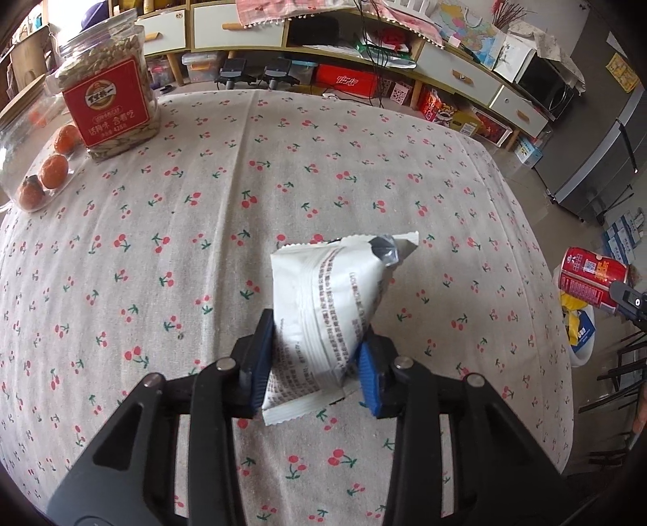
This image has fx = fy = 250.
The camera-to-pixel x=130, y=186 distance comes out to 17.2 cm.
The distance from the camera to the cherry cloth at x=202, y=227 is 16.6 cm.
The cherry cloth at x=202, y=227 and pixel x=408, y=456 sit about 17.5 cm from each other.
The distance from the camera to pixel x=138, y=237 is 15.4 cm.
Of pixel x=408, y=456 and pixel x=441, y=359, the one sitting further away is pixel x=441, y=359.
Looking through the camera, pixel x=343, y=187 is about 21.2 cm away.
